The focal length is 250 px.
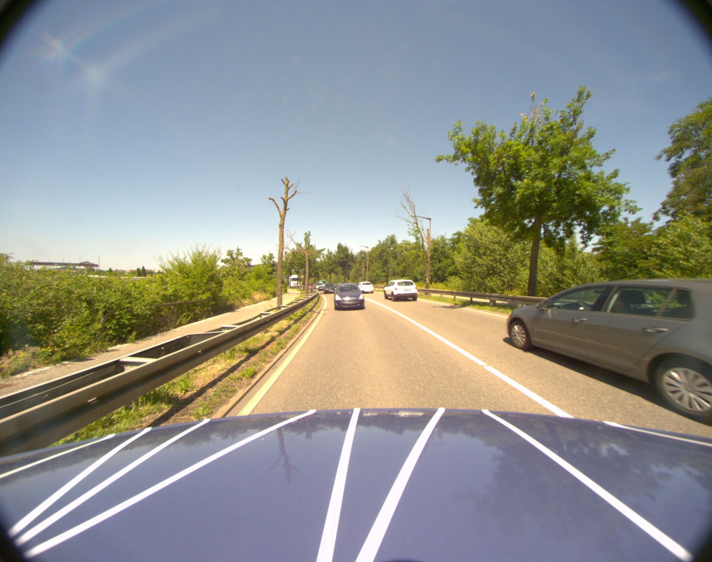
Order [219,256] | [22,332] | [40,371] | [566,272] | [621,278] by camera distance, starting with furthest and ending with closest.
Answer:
[621,278]
[566,272]
[219,256]
[22,332]
[40,371]

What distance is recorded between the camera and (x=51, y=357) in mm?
4341

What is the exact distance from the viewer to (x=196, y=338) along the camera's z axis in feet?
22.4

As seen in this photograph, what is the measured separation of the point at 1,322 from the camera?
3.93 metres

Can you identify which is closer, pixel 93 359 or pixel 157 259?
pixel 93 359

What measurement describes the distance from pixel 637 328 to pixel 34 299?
9593 mm

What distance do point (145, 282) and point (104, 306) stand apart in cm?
380

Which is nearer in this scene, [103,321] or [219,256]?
[103,321]

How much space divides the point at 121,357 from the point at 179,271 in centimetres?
518

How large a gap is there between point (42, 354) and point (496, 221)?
45.4 feet

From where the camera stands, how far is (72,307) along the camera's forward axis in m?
5.04

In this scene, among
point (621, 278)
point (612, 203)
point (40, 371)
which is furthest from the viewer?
point (621, 278)

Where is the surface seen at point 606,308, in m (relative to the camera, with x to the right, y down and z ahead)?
(3.49, 0.34, 3.51)

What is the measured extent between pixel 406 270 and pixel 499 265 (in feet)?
125

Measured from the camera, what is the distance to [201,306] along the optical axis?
974cm

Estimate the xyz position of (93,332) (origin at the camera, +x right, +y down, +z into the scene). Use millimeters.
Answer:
(-5174, 955, 4900)

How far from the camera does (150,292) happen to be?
7173mm

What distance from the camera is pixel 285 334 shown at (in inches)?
284

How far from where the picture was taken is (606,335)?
3331mm

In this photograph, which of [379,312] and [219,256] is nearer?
[219,256]

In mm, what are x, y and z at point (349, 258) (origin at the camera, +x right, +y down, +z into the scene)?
(-1661, -5627, 55147)

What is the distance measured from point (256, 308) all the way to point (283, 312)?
6662 millimetres

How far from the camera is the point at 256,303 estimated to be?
16.3 metres
